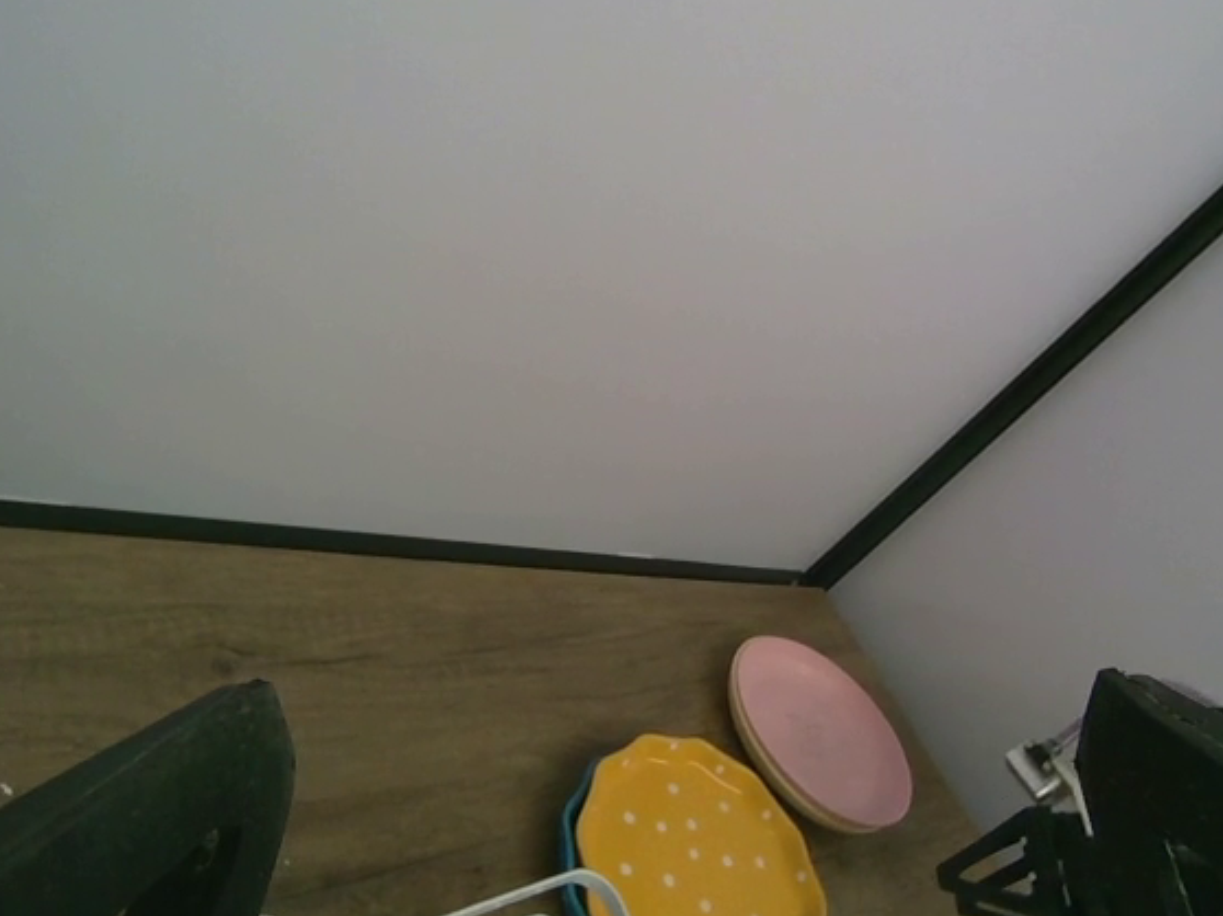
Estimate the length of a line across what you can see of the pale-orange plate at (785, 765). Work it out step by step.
True size ≈ 20.2 cm
Opposite edges: (734, 655), (900, 821)
Size in the image = √((900 - 734)² + (821 - 655)²) = 235 px
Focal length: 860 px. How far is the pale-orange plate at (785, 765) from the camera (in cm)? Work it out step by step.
Depth = focal length × true size / size in the image = 860 × 20.2 / 235 = 73.9 cm
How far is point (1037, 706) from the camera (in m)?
0.935
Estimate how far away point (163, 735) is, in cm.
7.7
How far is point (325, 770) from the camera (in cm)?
49.2
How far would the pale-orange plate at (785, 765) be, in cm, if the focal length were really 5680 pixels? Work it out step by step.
Depth = focal length × true size / size in the image = 5680 × 20.2 / 235 = 488.2 cm
